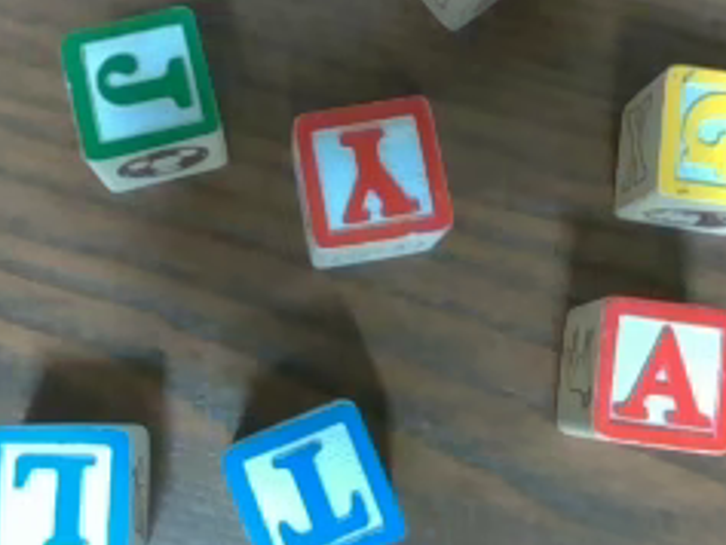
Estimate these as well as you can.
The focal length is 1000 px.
distance camera the surface at [390, 473]
Use cm. 23.5 cm.
Depth of the surface at [381, 310] from the viewer, in cm? 24.0 cm.
From the camera, how far is the surface at [525, 130], in cm? 24.8 cm.
